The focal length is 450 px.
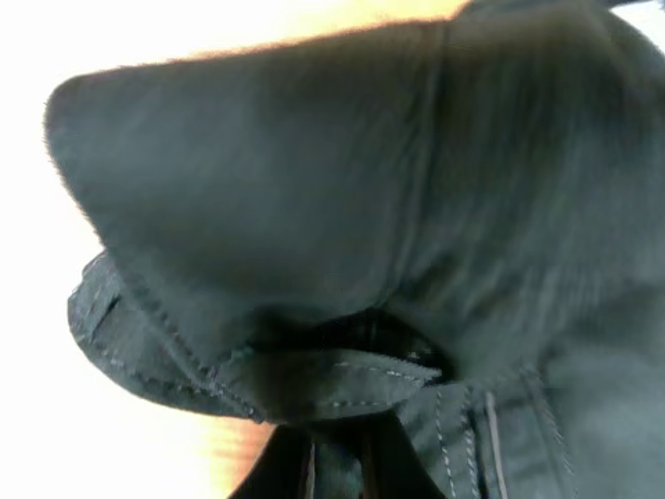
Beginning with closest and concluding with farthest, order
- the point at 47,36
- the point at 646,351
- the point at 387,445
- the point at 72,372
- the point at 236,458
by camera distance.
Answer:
the point at 387,445 < the point at 47,36 < the point at 72,372 < the point at 236,458 < the point at 646,351

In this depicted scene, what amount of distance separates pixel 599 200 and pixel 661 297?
0.169 feet

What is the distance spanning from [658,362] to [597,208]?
7.0 centimetres

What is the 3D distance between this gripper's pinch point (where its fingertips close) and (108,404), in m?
0.071

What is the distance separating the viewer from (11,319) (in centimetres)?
11.2

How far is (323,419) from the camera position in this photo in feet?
0.262

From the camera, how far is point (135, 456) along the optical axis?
13.4 cm

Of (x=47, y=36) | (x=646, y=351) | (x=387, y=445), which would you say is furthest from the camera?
(x=646, y=351)

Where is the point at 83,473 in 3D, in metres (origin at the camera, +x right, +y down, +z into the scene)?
(-0.072, 0.065, 0.131)

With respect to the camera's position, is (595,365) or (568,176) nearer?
(568,176)

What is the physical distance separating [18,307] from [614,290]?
18.3cm

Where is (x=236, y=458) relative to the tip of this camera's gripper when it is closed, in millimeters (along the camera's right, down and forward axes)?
(-32, 32, 48)

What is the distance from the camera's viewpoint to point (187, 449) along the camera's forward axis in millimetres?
137

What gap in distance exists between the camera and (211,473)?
143mm

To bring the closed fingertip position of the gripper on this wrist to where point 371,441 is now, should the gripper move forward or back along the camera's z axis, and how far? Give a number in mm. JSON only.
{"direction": "back", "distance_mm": 25}

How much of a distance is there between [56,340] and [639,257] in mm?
184

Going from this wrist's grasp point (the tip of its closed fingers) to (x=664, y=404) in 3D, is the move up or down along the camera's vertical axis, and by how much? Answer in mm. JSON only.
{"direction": "down", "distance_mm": 25}

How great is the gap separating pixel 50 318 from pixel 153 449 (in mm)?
50

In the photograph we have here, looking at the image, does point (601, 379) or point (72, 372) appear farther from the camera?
point (601, 379)

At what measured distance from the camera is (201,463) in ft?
0.461

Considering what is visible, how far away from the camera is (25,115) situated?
9.9 centimetres

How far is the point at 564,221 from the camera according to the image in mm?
141

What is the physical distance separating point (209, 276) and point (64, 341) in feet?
0.154

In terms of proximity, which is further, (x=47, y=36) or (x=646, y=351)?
(x=646, y=351)

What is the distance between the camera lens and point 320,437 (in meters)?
0.078

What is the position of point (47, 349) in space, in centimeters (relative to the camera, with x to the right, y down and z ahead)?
(-7.4, 2.6, 11.7)

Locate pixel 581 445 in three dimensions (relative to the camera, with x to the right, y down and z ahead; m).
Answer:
(0.091, 0.072, 0.161)
